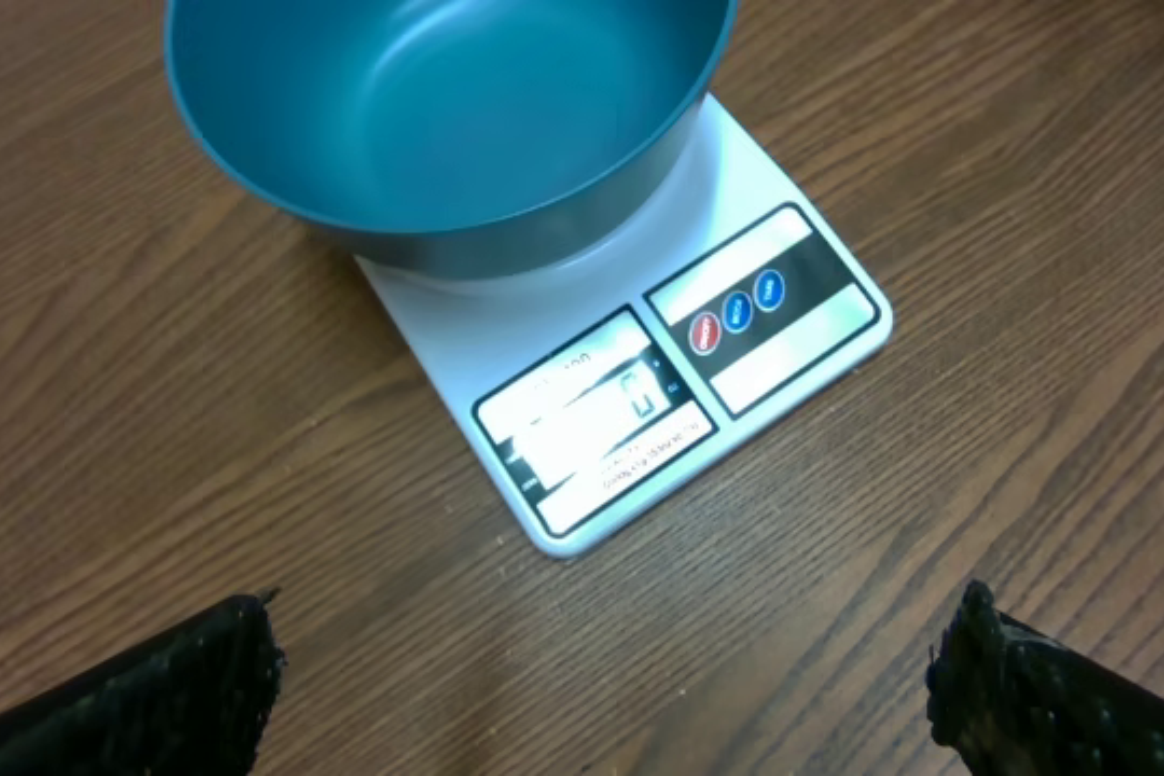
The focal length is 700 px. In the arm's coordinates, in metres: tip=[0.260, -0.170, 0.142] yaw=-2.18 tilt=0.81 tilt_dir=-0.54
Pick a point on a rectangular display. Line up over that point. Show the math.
Rectangular display: at (596, 419)
Going straight down, the gripper lands at: (648, 644)
Offset right in the image ≈ -0.017 m
Offset up in the image ≈ 0.073 m
Image right, in the arm's axes = (cos(yaw), sin(yaw)) = (cos(-2.18), sin(-2.18)) = (-0.572, -0.820)
Image up, in the arm's axes = (-sin(yaw), cos(yaw)) = (0.820, -0.572)
Move = offset right × image right + offset up × image up = -0.017 × (-0.572, -0.820) + 0.073 × (0.820, -0.572) = (0.070, -0.028) m
New position = tip + move = (0.260, -0.170) + (0.070, -0.028) = (0.330, -0.198) m
Distance to move = √(0.070² + (-0.028)²) = 0.075 m
Lined up already (within 0.02 m)? 0.075 ≥ 0.02, so no
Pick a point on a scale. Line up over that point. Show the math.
Scale: at (613, 363)
Going straight down, the gripper lands at: (648, 644)
Offset right in the image ≈ -0.011 m
Offset up in the image ≈ 0.093 m
Image right, in the arm's axes = (cos(yaw), sin(yaw)) = (cos(-2.18), sin(-2.18)) = (-0.572, -0.820)
Image up, in the arm's axes = (-sin(yaw), cos(yaw)) = (0.820, -0.572)
Move = offset right × image right + offset up × image up = -0.011 × (-0.572, -0.820) + 0.093 × (0.820, -0.572) = (0.083, -0.044) m
New position = tip + move = (0.260, -0.170) + (0.083, -0.044) = (0.343, -0.214) m
Distance to move = √(0.083² + (-0.044)²) = 0.094 m
Lined up already (within 0.02 m)? 0.094 ≥ 0.02, so no
